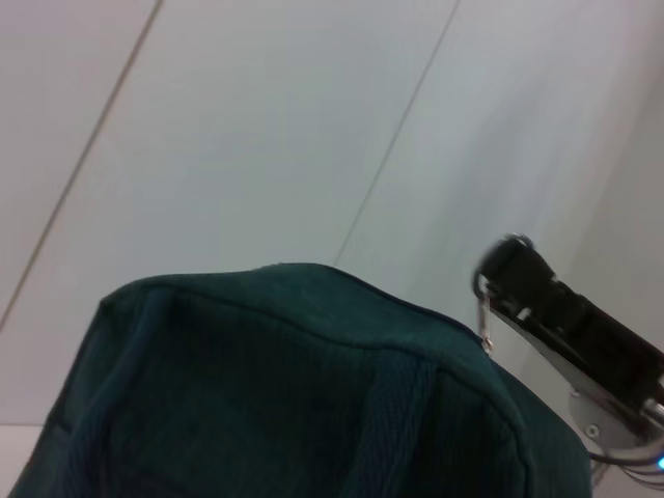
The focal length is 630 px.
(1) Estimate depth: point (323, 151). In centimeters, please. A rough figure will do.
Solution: 66 cm
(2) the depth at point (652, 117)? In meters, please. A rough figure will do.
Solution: 1.67 m
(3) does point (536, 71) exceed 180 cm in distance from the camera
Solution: Nope
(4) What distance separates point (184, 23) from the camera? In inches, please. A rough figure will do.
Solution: 19 in
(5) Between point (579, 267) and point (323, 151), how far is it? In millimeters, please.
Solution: 1214 mm
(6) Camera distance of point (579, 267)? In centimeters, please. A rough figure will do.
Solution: 166 cm
